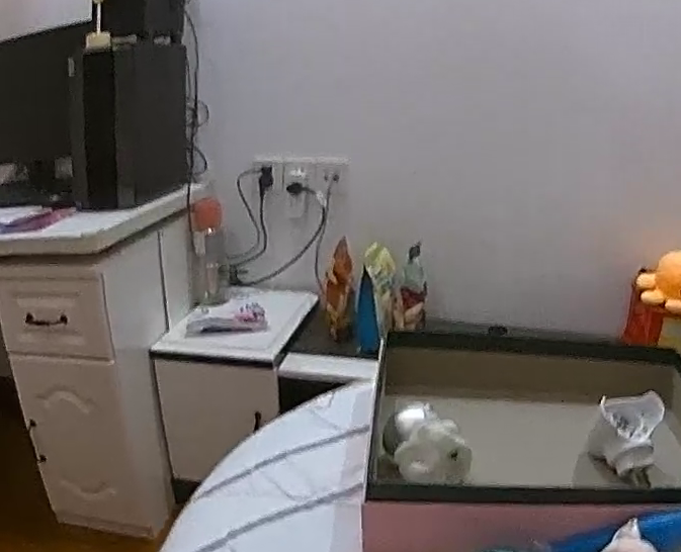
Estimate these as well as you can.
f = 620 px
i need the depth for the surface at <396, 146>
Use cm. That's 149.2 cm.
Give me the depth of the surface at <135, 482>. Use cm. It's roughly 128.4 cm from the lens.
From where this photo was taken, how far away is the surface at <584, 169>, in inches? Roughly 55.3 in.
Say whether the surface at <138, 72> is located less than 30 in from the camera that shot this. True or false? False
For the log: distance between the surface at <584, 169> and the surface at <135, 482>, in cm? Straight line: 126.5 cm.
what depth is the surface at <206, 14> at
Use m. That's 1.494 m.
